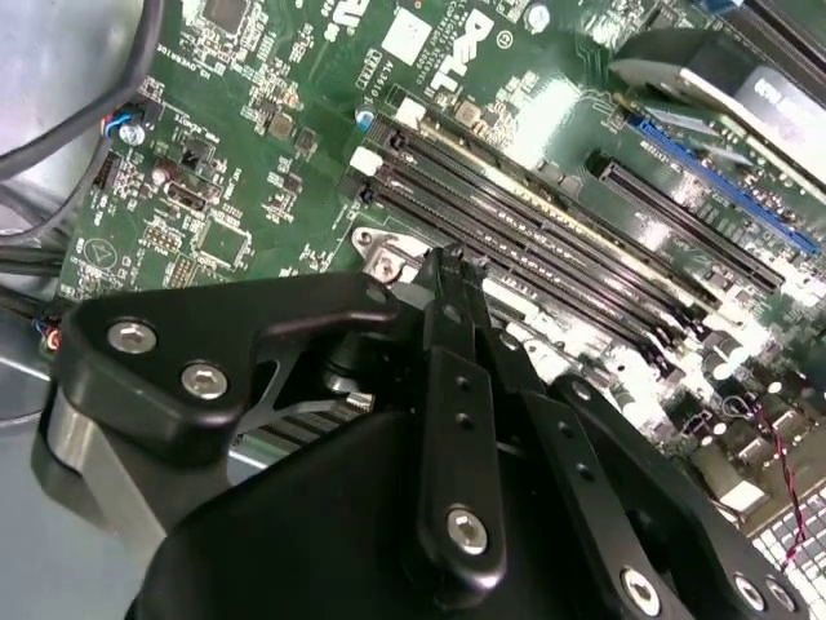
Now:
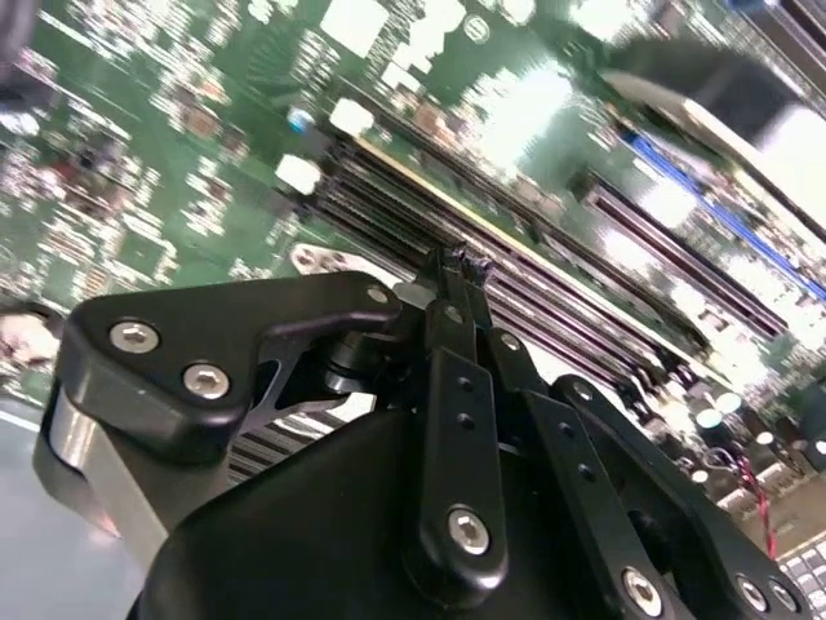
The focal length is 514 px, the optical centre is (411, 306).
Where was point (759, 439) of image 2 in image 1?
[770, 389]
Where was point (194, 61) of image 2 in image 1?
[276, 77]
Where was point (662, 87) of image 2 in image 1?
[660, 63]
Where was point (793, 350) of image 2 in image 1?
[792, 306]
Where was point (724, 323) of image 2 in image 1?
[729, 282]
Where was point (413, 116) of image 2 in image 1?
[455, 113]
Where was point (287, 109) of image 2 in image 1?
[351, 112]
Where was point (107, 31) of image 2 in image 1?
[209, 57]
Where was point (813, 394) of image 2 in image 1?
[815, 347]
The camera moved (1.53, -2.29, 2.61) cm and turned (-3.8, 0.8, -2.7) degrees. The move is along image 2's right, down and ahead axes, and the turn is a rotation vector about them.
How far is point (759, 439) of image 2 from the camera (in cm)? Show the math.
Same point in image 1: (770, 389)
Lens distortion: small
With the camera's turn undone = (770, 389) rotated by (3.8, -0.8, 2.7) degrees = (753, 370)
Shift in y = 370 - 439 = -69 px
Pixels from centre = 370 - 306 = 64 px
Depth = (focal length * move down - pixels from centre * move ahead) / shift = (514 * (-2.29) - 64 * 2.61) / (-69) = (-1177.06 - 167.04) / (-69) = -1344.1 / (-69) = 19.5 cm
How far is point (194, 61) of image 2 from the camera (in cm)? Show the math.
Same point in image 1: (276, 77)
Lens distortion: small
With the camera's turn undone = (276, 77) rotated by (3.8, -0.8, 2.7) degrees = (276, 27)
Shift in x = 276 - 194 = 82 px
Pixels from centre = 276 - 411 = -135 px
Depth = (focal length * move right - pixels from centre * move ahead) / shift = (514 * 1.53 - (-135) * 2.61) / 82 = (786.42 - (-352.35)) / 82 = 1138.77 / 82 = 13.9 cm
